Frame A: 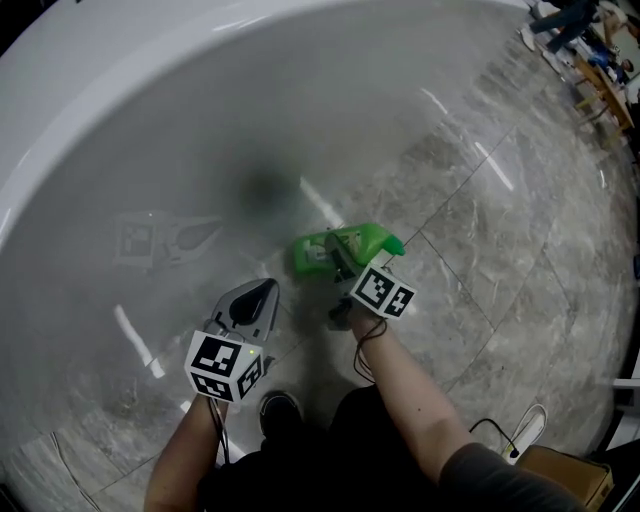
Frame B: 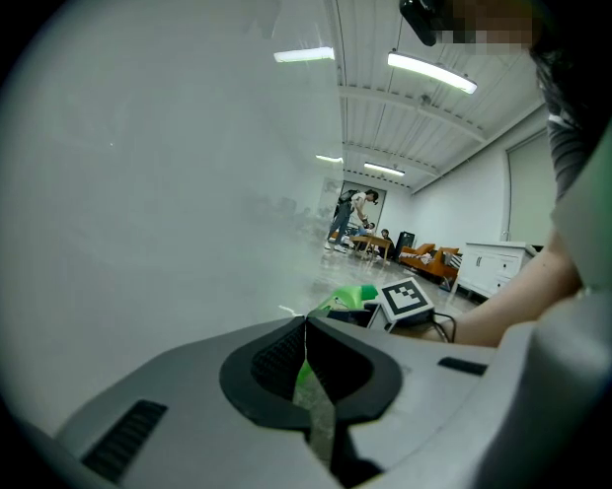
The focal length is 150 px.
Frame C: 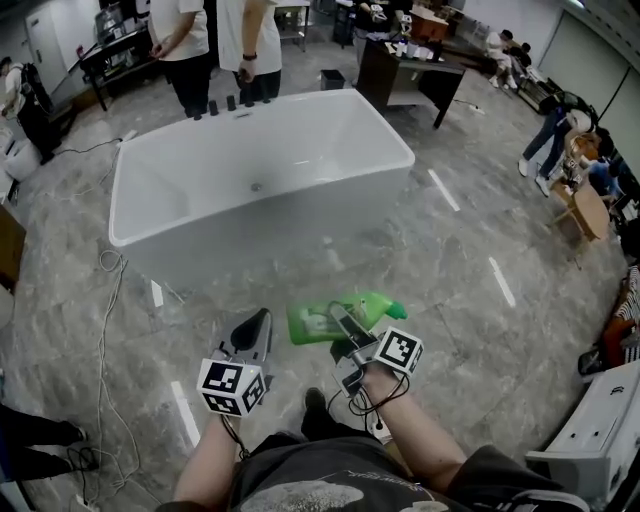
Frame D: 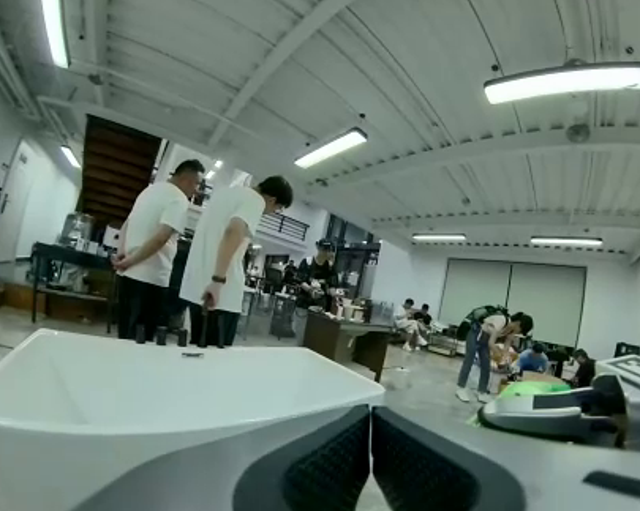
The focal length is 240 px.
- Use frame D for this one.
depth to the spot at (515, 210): 3.2 m
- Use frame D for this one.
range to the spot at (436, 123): 2.2 m
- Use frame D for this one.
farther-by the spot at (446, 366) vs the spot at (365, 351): 1.2 m
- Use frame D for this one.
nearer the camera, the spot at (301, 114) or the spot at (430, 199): the spot at (301, 114)
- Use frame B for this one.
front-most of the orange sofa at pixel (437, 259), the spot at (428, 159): the orange sofa at pixel (437, 259)
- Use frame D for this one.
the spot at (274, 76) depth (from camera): 2.2 m
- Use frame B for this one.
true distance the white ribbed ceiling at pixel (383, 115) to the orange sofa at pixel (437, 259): 3.0 m
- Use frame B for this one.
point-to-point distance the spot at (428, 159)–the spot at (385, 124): 1.6 m
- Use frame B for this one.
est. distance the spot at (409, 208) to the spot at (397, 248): 1.8 m
